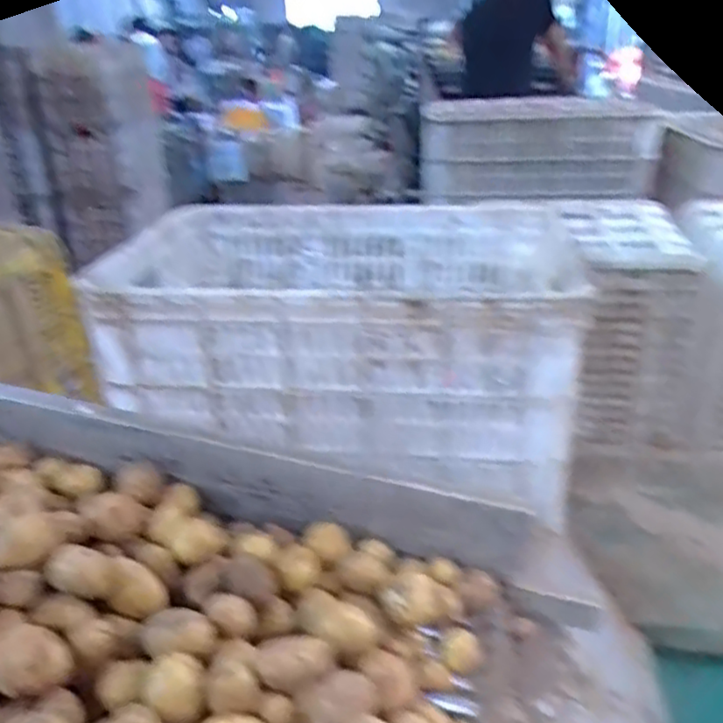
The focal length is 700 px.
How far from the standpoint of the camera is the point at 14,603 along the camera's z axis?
0.555m

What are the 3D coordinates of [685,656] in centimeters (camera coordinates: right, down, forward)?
(40.6, 36.9, 87.4)

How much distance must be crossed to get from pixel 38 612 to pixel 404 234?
662mm

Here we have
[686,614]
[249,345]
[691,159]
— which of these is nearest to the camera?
[249,345]

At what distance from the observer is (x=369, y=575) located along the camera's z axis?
2.231 ft

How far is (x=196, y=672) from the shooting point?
0.531 metres

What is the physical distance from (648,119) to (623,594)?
3.358 feet

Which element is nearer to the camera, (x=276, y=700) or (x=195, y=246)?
(x=276, y=700)

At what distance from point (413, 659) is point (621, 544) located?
42.5 cm

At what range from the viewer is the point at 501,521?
0.707m

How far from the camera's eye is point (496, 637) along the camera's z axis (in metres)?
0.706

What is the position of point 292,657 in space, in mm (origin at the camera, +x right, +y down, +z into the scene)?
(-53, 229, 540)

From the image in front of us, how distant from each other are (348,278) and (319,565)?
0.482 meters

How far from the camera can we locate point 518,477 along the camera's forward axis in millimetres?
713

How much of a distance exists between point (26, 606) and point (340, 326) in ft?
1.176

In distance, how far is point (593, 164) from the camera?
1.533 m

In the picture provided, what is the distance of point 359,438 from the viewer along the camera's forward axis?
752 mm

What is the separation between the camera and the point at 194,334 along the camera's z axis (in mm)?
704

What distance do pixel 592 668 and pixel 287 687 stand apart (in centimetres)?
38.6

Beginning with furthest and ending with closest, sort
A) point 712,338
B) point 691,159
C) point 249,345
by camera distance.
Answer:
point 691,159 → point 712,338 → point 249,345

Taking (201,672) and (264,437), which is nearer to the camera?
(201,672)

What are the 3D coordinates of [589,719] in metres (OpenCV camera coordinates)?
(0.225, 0.353, 0.687)

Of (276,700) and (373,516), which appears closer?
(276,700)
